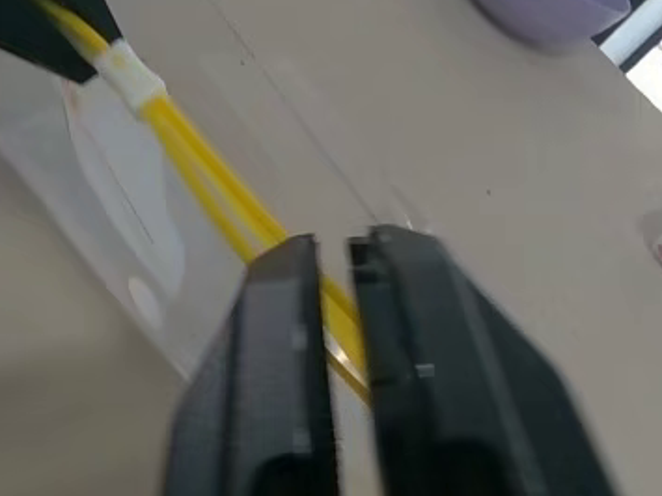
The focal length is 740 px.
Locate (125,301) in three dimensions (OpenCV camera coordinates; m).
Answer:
(-0.054, 0.014, 0.192)

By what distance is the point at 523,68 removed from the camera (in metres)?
0.475

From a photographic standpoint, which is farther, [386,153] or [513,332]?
[386,153]

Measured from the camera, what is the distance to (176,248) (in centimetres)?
20.7

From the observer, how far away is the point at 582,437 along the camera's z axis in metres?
0.068

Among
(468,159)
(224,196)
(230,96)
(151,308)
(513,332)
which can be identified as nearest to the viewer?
(513,332)

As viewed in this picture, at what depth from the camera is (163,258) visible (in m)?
0.205

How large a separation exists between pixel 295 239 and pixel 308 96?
218mm

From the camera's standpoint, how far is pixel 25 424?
156 mm

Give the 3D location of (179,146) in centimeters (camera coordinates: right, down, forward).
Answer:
(-3.0, -2.0, 14.4)

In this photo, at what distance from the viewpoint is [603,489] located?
0.064m

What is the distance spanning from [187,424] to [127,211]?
5.67 inches

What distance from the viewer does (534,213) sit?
14.47 inches

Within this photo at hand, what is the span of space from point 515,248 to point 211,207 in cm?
22.1

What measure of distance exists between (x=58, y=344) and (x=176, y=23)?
15.7 cm

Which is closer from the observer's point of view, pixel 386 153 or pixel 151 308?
pixel 151 308

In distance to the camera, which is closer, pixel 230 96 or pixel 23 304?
pixel 23 304

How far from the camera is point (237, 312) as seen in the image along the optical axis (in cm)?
7.9

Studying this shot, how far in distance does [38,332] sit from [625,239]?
1.087 ft

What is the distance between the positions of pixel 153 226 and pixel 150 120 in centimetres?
6.6

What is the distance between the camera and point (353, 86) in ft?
1.099

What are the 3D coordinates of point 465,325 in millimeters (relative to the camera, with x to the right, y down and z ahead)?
(13, 8, 76)

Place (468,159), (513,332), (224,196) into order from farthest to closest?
(468,159) > (224,196) > (513,332)
